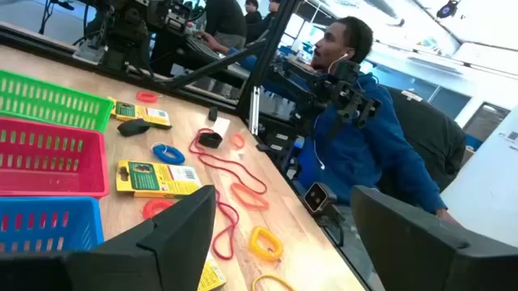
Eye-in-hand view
<question>The red tray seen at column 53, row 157 — depth? In cm, please. Return JSON.</question>
<answer>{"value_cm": 28.2}</answer>
<question>You're trying to reach the red tray. Move left or right? Return JSON.</question>
<answer>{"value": "left"}</answer>
